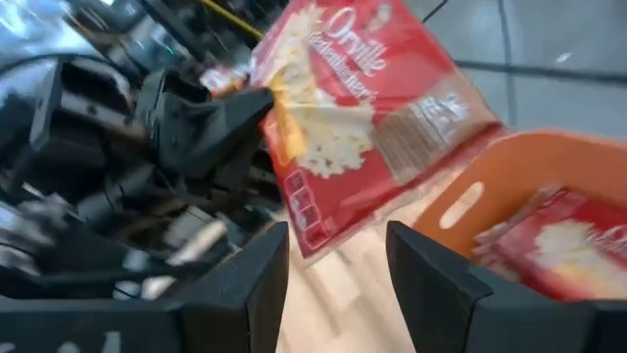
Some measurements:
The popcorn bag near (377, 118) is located 57 millimeters from the end effector's fingertips.
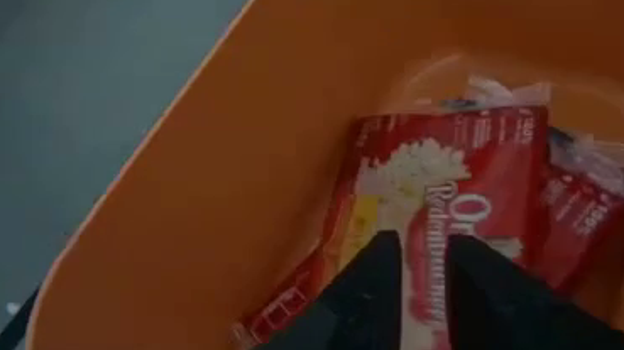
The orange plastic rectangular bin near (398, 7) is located 226 millimeters from the end effector's fingertips.
